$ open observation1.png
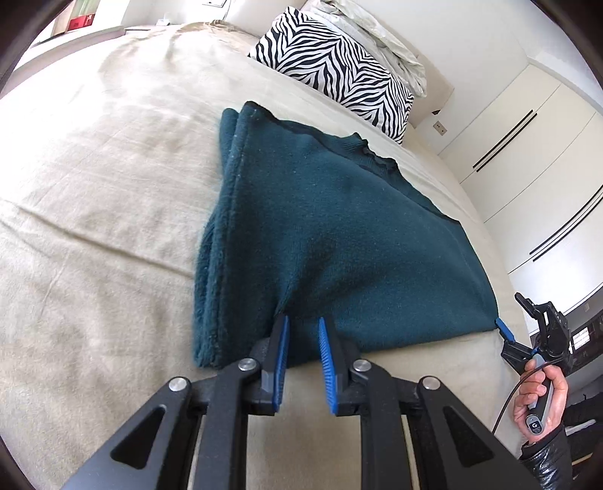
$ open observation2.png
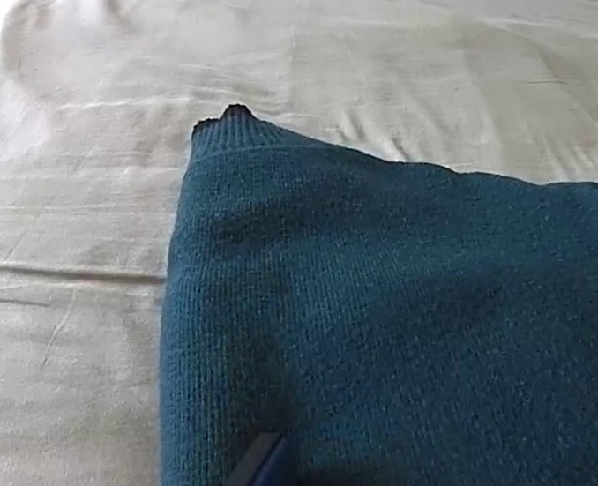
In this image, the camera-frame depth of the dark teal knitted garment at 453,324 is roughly 16 centimetres.
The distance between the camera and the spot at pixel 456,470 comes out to 12 centimetres.
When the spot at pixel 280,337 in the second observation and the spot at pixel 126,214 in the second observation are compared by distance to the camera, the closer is the spot at pixel 280,337 in the second observation.
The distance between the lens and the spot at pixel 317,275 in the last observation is 18 centimetres.
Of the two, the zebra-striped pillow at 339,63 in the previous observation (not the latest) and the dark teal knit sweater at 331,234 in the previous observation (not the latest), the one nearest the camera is the dark teal knit sweater.
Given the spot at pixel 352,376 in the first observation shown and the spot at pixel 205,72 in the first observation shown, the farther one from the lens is the spot at pixel 205,72 in the first observation shown.
